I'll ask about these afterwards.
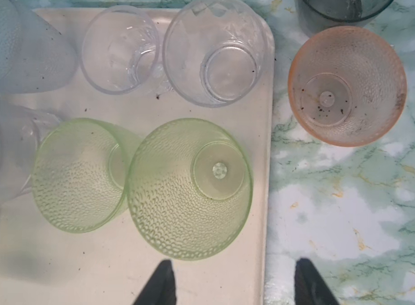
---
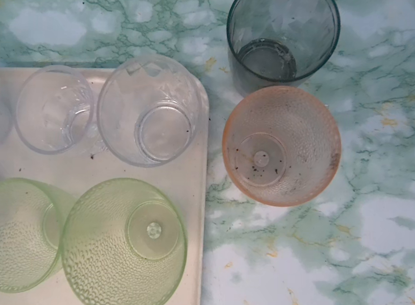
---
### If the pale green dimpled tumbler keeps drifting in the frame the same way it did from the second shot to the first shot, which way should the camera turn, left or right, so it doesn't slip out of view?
Right

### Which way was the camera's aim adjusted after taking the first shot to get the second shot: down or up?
Up

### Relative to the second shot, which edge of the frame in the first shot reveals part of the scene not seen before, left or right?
Left

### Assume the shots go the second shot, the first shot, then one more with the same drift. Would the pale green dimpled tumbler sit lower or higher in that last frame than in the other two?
Higher

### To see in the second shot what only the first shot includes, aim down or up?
Down

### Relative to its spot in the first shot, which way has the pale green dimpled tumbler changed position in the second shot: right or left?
Left

